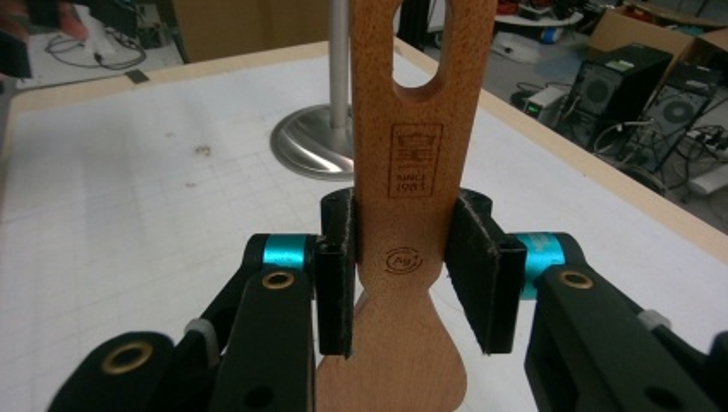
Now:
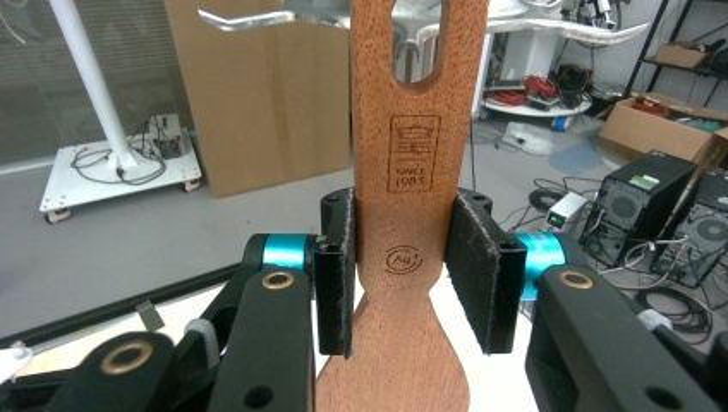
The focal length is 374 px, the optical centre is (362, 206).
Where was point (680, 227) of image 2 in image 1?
[648, 111]
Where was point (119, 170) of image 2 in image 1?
[96, 56]
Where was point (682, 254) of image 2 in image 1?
[646, 139]
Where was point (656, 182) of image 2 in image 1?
[631, 66]
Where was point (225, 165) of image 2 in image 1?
[208, 51]
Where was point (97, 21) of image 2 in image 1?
out of view
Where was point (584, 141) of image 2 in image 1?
[571, 53]
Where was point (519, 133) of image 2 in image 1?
[507, 42]
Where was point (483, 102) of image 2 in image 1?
hidden
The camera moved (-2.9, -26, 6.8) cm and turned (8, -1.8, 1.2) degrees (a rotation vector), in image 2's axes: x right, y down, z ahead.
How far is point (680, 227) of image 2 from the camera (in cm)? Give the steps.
Same point in image 1: (648, 111)
Lens distortion: small
Without the rotation = (648, 111) rotated by (-8, 1.8, -1.2) degrees = (658, 157)
Parallax in y = 157 - 227 = -70 px
Pixels from centre = 157 - 206 = -49 px
Depth = (focal length * move down - pixels from centre * move ahead) / parallax = (374 * (-26) - (-49) * 6.8) / (-70) = (-9724 - (-333.2)) / (-70) = -9390.8 / (-70) = 134.2 cm
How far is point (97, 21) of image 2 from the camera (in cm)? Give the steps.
Same point in image 1: out of view, so can't triangulate
Depth by eye ≈ 181.6 cm
